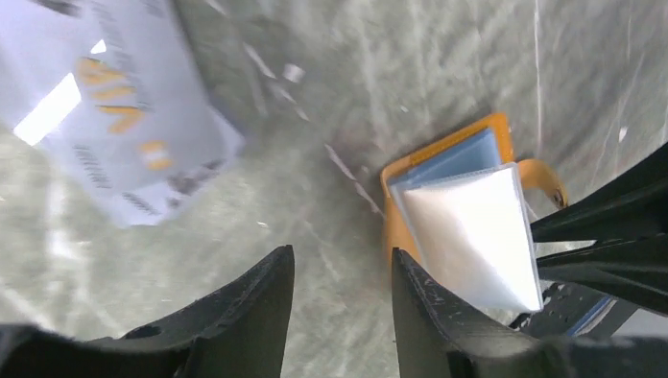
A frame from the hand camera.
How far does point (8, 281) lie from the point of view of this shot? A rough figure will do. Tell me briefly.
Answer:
Estimated at 0.17 metres.
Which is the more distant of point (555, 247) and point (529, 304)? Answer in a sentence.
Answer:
I'd go with point (555, 247).
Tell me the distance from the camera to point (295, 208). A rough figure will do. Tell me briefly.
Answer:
0.21 metres, roughly.
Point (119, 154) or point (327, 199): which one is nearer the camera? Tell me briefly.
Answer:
Point (119, 154), it seems.
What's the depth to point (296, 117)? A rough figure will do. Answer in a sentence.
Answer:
The camera is 0.19 metres from point (296, 117).
